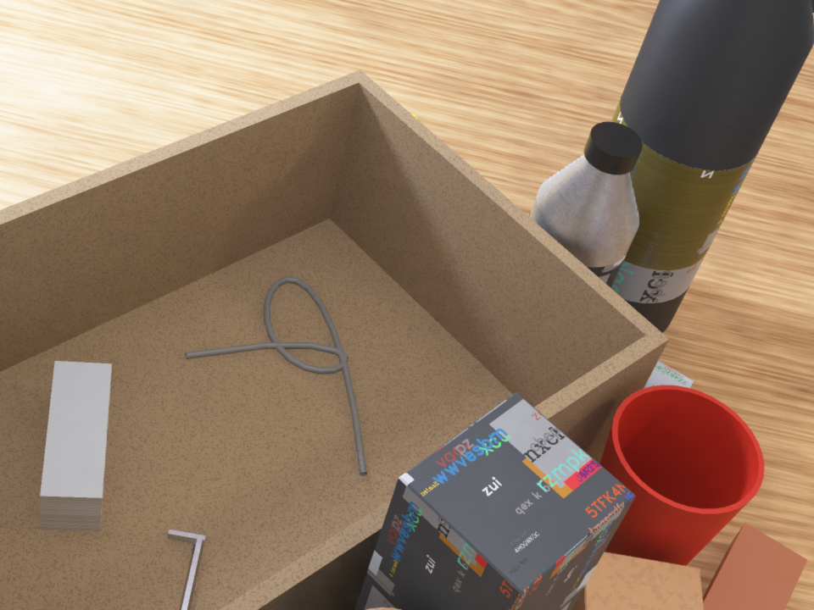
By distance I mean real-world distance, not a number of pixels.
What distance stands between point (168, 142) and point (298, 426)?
0.843 ft

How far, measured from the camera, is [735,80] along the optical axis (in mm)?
717

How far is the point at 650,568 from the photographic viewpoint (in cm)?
67.6

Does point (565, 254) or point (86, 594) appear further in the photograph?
point (565, 254)

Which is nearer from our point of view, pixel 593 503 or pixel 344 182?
pixel 593 503

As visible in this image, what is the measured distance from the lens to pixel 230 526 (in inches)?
28.28

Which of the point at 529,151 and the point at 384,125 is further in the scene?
the point at 529,151

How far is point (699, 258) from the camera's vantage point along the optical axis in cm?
83.4

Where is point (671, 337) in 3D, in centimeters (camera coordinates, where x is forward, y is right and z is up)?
(88.8, 17.8, -2.2)

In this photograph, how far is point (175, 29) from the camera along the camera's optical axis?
100.8 centimetres

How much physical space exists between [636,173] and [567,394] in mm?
173

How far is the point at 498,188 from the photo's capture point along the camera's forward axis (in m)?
0.956

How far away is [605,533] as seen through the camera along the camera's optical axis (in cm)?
54.0

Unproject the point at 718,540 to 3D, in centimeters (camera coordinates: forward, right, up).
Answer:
(78.1, 18.4, -13.9)

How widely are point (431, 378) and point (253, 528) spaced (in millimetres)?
158

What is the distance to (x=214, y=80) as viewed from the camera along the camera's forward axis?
97.5 cm

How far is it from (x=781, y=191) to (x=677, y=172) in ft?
0.933

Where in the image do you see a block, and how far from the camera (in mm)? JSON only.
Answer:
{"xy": [75, 447], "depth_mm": 696}
